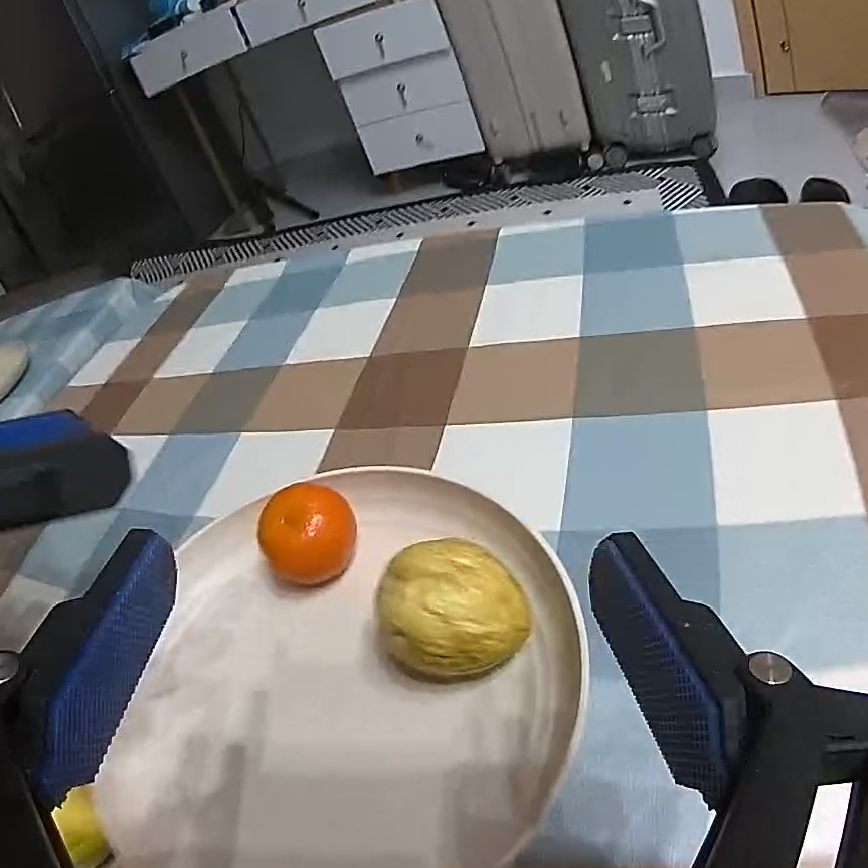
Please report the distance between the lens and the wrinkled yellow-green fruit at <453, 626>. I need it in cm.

21.5 cm

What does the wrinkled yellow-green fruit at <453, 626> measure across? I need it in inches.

2.3 in

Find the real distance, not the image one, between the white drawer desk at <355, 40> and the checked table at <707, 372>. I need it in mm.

1845 mm

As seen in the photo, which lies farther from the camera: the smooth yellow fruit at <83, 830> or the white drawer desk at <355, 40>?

The white drawer desk

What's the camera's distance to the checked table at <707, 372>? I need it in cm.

31.9 cm

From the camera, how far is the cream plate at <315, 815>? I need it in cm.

20.4 cm

